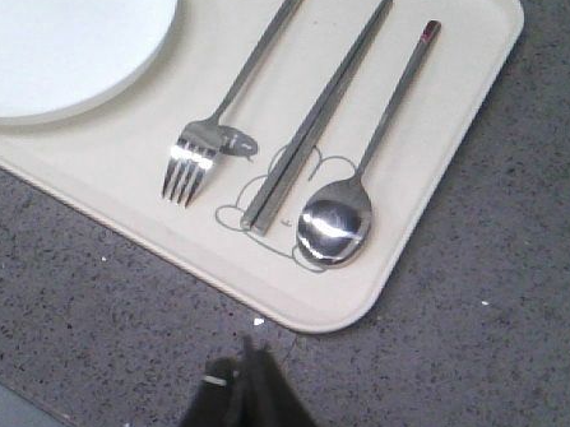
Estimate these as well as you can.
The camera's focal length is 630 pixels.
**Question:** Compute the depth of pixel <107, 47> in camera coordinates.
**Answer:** 0.385 m

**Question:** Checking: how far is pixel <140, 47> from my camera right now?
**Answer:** 0.384 m

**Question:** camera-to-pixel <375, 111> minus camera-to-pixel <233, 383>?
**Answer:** 0.277 m

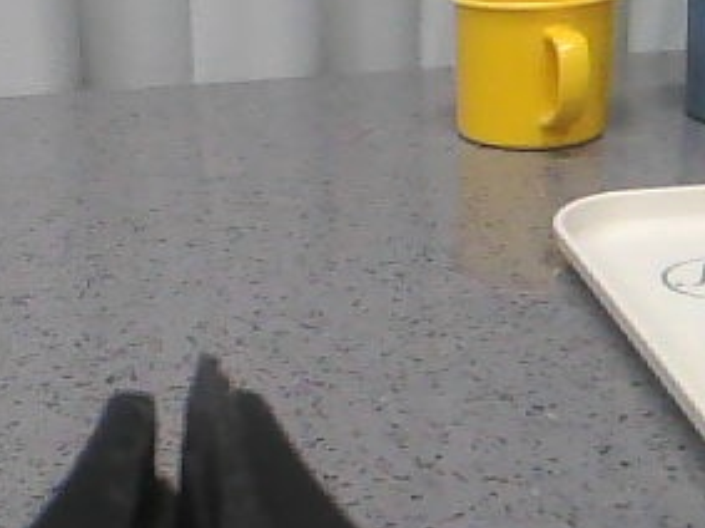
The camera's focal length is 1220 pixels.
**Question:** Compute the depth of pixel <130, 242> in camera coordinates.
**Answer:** 0.470 m

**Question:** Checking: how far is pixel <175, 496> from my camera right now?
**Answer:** 0.119 m

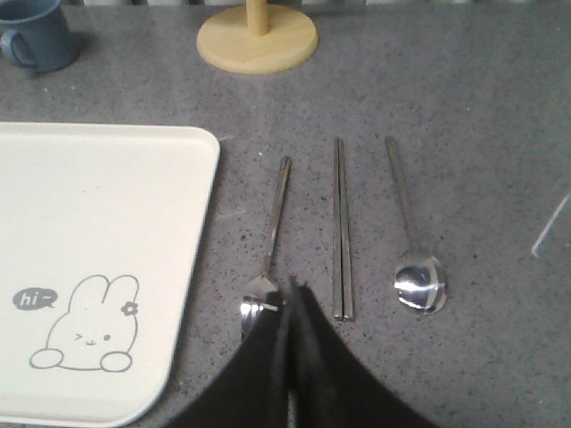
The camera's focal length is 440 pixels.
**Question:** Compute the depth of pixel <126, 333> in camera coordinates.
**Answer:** 0.300 m

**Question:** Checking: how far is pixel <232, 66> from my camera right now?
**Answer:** 0.505 m

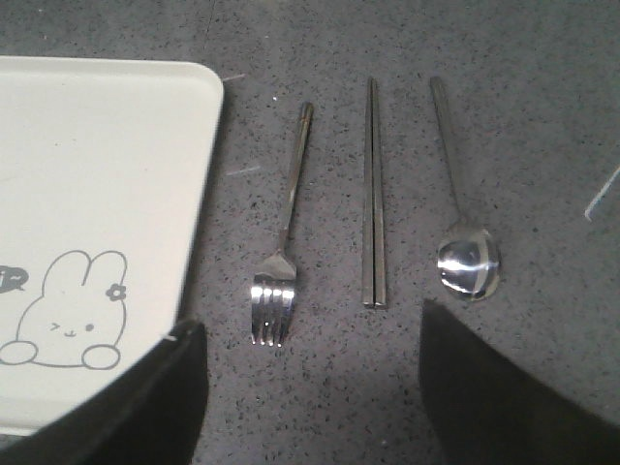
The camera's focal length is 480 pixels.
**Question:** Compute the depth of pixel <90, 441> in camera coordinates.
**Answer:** 0.068 m

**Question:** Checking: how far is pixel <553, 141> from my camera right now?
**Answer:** 0.338 m

